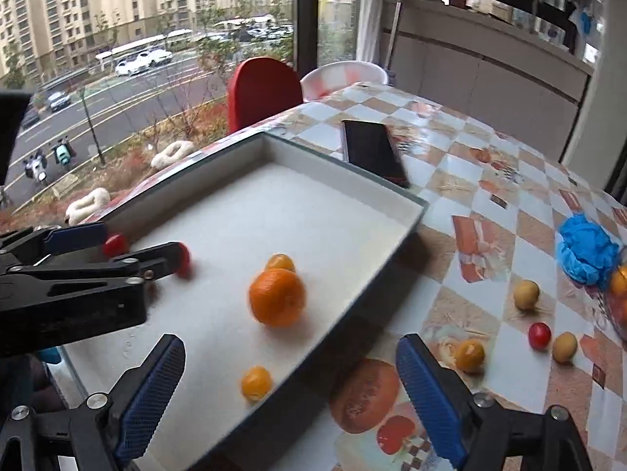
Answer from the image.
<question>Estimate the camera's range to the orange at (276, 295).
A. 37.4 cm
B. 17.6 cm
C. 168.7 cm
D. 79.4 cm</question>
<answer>B.</answer>
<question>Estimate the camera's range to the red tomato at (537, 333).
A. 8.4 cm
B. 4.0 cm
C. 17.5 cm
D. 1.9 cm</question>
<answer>C.</answer>
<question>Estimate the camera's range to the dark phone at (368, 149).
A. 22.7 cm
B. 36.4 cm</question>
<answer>B.</answer>
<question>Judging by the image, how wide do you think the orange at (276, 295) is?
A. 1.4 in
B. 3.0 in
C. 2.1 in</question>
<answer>A.</answer>
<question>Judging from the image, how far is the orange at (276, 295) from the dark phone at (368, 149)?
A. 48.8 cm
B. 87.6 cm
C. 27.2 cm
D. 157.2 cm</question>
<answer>C.</answer>
